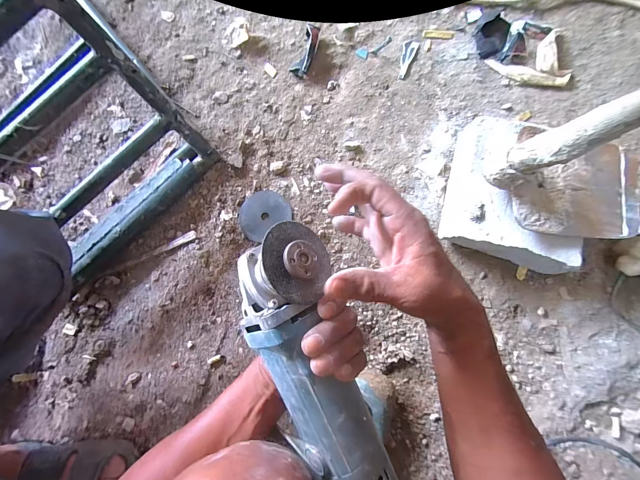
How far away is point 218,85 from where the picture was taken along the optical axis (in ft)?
1.974

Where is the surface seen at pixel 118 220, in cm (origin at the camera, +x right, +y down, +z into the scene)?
(-37.8, -3.5, 55.1)

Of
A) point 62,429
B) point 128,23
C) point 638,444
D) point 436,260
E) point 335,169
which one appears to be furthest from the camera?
point 128,23

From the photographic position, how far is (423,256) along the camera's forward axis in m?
0.216

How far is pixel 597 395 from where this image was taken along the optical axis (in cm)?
47.7

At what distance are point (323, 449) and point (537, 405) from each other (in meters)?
0.459

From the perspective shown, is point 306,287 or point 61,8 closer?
point 306,287

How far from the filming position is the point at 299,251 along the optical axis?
218 mm

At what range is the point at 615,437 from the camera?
0.471 metres

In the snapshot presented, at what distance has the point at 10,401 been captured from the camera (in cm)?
57.0

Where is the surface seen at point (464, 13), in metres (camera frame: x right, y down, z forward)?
(0.285, -0.444, 0.575)

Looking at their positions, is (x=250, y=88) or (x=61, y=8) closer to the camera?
(x=61, y=8)

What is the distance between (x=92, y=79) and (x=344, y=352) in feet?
1.585

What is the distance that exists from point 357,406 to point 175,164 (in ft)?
1.710

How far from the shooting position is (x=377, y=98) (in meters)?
0.573

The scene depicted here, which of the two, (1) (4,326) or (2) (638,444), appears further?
(2) (638,444)

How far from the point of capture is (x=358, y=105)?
57.6cm

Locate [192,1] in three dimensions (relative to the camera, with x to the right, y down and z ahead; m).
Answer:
(-0.266, -0.497, 0.610)

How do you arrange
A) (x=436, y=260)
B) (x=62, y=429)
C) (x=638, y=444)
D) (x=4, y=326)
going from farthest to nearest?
(x=62, y=429) → (x=638, y=444) → (x=4, y=326) → (x=436, y=260)

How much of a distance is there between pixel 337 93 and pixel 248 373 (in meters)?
0.523

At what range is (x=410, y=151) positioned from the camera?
55.9 cm

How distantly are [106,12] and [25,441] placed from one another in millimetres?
866

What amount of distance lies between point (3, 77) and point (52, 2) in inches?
18.92
